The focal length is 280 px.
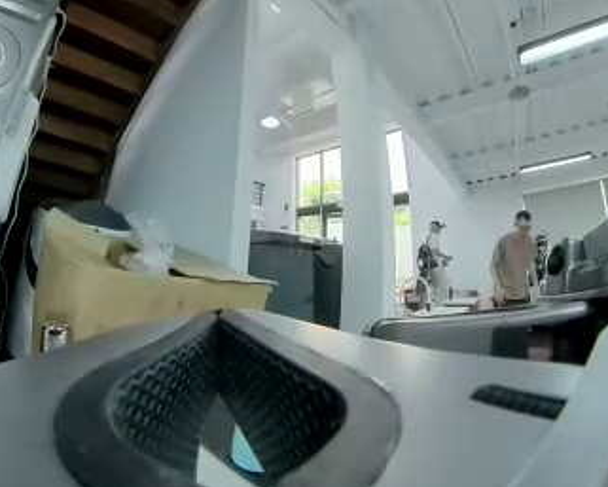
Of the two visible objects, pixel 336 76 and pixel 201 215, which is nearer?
pixel 201 215

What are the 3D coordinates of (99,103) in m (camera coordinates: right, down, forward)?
(-2.226, -1.526, 2.352)

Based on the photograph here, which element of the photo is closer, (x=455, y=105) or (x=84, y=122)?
(x=84, y=122)

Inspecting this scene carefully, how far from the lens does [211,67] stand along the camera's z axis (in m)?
1.986

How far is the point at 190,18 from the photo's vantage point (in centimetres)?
203.1

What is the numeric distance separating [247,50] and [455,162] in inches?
239.86

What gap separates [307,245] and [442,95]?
400.3 cm

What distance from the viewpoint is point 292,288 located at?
8.250ft

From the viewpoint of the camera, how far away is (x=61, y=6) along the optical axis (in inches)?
32.49

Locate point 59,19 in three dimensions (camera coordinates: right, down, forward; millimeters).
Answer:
(-1308, -1239, 878)

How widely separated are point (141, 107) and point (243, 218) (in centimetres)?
205.9

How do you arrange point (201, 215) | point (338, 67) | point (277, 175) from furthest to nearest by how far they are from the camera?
point (277, 175) > point (338, 67) > point (201, 215)

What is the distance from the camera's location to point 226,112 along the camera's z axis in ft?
5.977

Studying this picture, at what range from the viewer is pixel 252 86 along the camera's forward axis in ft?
6.051

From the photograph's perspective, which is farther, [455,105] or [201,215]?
[455,105]

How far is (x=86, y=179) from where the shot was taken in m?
2.957

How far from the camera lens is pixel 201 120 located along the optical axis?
1.966 m

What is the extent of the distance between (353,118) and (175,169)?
1932 mm

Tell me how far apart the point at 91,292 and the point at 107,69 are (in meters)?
2.696

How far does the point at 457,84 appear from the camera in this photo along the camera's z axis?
431.2cm

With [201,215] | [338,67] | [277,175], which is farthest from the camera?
[277,175]

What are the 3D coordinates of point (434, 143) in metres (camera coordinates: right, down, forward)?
(2.748, -1.902, 5.721)

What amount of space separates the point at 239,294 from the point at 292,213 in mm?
3469
